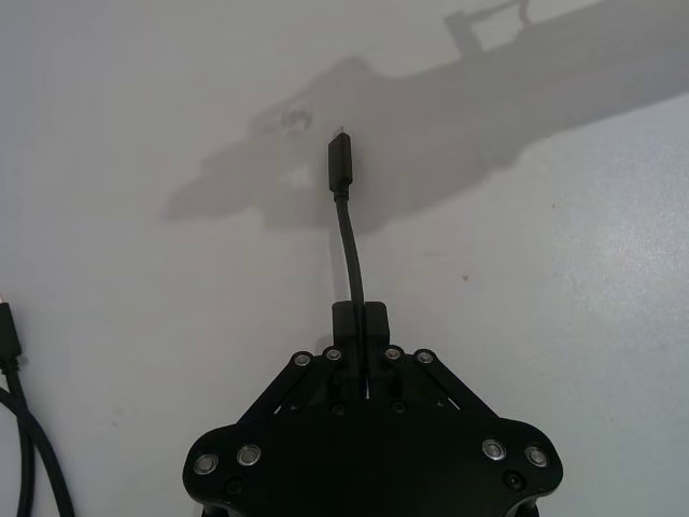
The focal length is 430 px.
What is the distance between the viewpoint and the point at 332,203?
7.82 inches

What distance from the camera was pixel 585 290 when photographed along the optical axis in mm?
169

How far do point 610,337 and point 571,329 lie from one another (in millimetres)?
14

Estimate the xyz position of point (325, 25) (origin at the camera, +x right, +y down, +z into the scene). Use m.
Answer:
(-0.013, -0.137, 0.256)

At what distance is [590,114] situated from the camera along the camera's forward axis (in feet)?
0.684

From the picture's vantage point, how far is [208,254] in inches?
7.61

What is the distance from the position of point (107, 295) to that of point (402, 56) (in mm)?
196

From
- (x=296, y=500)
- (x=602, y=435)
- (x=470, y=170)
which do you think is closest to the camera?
(x=296, y=500)

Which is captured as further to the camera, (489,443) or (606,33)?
(606,33)

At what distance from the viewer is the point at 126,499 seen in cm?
15.0

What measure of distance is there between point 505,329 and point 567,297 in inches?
1.14

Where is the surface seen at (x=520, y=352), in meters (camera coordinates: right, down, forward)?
(0.066, 0.038, 0.160)

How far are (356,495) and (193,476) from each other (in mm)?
36

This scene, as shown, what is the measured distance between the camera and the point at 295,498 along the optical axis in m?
0.087

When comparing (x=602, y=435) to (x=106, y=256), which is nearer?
(x=602, y=435)

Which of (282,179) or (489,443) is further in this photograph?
(282,179)

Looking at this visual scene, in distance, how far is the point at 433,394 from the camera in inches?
5.28

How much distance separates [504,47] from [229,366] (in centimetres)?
21.8

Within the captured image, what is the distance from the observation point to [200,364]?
0.170m

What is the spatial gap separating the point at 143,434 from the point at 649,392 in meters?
0.187

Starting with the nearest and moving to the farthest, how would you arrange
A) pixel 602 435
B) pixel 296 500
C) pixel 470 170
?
pixel 296 500
pixel 602 435
pixel 470 170

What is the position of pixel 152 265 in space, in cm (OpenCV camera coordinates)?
(-8.9, 0.6, 19.4)

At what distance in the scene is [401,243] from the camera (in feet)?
0.607
